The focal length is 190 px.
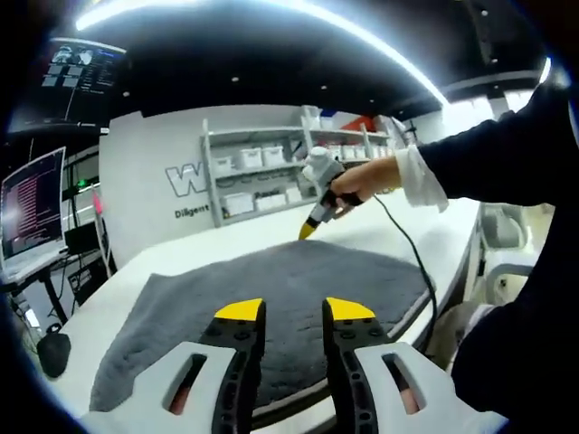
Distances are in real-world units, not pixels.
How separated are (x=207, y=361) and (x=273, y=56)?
2913mm

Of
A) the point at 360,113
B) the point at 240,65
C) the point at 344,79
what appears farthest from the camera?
the point at 360,113

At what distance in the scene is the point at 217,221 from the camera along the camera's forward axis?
2.657 meters

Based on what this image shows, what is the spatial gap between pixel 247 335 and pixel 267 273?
0.761 ft

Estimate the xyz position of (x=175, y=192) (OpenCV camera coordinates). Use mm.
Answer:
(-1701, -348, 2390)

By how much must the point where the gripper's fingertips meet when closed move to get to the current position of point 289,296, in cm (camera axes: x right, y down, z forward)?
(-0.2, 4.6, 9.4)

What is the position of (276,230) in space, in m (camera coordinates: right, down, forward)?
(-0.060, 0.050, 0.690)

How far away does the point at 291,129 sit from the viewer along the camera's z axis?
2.680 m

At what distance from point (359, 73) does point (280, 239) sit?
3564mm

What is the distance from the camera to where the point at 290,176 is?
338.9 cm

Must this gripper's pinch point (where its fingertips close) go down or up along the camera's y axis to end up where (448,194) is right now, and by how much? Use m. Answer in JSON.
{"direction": "up", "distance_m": 0.086}

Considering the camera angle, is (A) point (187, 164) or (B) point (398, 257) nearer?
(B) point (398, 257)

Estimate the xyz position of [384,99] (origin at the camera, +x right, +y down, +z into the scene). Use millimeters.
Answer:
(2170, -2794, 3587)

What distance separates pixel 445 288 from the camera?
0.148m

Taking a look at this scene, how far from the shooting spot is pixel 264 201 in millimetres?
2779

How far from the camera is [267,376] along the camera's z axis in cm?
10.1

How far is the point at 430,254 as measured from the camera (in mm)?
229

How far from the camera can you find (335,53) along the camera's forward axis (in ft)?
6.712

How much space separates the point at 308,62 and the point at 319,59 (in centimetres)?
19.1

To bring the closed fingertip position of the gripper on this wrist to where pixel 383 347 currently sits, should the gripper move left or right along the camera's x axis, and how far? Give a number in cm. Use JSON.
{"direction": "right", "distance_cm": 3.9}

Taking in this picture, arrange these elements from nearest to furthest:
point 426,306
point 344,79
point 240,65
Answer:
point 426,306 < point 240,65 < point 344,79

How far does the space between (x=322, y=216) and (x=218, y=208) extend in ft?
6.733

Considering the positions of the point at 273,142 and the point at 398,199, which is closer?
the point at 398,199

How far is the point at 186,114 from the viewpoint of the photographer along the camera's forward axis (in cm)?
242.2

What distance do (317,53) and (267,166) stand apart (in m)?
1.868

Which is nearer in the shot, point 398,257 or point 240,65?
point 398,257

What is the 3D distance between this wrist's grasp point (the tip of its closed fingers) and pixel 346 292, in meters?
0.101
